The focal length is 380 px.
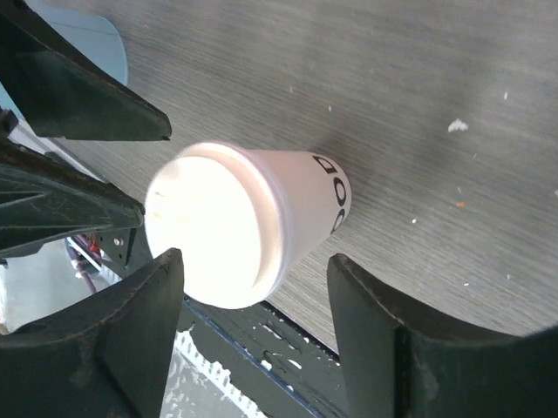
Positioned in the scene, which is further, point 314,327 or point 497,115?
point 314,327

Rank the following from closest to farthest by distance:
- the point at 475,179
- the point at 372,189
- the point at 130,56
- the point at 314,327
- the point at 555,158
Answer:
the point at 555,158 → the point at 475,179 → the point at 372,189 → the point at 314,327 → the point at 130,56

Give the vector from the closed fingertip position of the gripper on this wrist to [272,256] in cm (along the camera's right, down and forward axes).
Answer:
(0.7, 0.2, 2.4)

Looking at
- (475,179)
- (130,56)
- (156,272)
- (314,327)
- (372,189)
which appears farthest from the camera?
(130,56)

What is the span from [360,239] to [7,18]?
0.232 metres

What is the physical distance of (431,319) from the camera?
3.22 inches

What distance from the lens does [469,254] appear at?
233 millimetres

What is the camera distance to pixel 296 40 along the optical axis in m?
0.270

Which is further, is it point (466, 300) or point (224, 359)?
point (224, 359)

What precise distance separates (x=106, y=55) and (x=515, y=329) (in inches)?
15.92

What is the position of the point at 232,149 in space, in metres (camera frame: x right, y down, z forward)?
(-0.022, -0.028, 0.180)

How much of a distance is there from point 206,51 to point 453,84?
0.653 feet

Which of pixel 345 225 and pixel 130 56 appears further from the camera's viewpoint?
pixel 130 56

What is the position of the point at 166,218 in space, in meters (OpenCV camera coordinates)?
(-0.061, 0.005, 0.202)

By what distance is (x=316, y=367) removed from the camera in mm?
316

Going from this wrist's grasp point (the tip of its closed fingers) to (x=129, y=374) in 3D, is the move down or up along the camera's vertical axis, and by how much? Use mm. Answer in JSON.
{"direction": "down", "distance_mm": 17}

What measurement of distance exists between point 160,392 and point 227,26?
10.92 inches

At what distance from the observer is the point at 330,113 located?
26.6cm

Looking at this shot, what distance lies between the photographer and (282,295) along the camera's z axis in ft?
1.057

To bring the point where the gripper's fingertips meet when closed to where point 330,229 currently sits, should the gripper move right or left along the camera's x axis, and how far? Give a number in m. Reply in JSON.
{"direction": "right", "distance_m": 0.041}

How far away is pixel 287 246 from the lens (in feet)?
0.574

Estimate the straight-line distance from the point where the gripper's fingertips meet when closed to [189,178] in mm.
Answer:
63

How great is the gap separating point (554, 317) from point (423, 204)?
0.093 m

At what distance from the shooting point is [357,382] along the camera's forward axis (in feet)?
0.329

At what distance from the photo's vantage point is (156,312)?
0.105m

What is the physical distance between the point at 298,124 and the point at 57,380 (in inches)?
9.83

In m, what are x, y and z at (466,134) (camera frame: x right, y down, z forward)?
(0.108, -0.043, 0.222)
